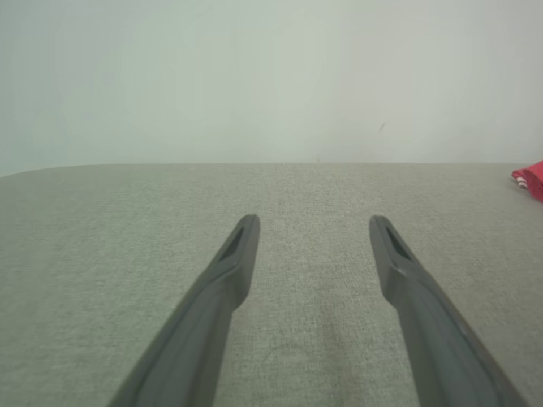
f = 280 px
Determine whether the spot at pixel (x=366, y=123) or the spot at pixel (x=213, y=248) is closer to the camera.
spot at pixel (x=213, y=248)

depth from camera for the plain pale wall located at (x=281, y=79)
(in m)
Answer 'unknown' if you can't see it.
0.481

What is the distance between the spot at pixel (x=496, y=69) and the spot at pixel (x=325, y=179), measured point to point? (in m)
0.467

